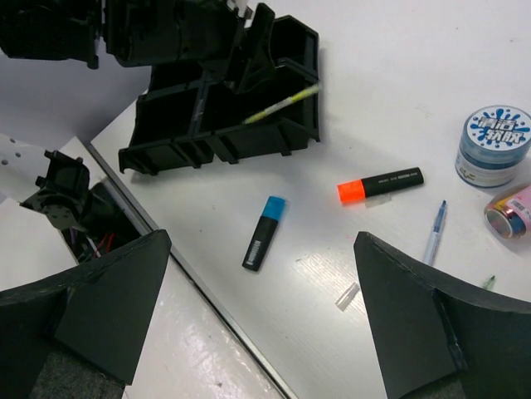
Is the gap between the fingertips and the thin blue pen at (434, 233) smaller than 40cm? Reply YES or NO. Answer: YES
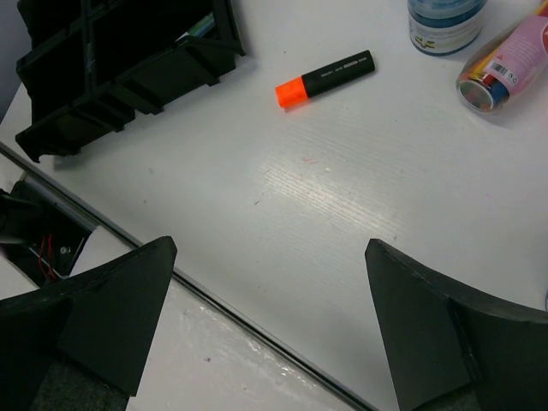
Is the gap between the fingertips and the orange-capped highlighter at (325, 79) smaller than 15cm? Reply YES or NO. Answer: NO
